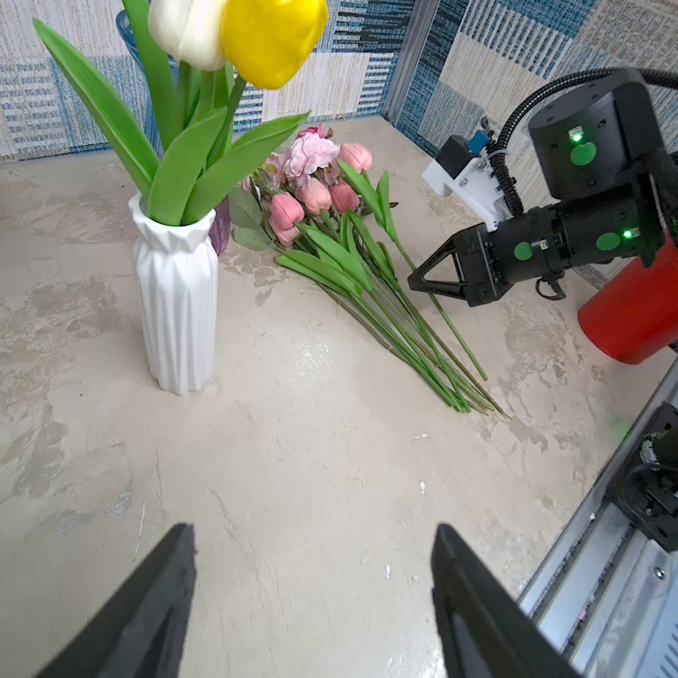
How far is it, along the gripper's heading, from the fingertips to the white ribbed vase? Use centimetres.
18.9

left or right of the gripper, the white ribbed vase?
left

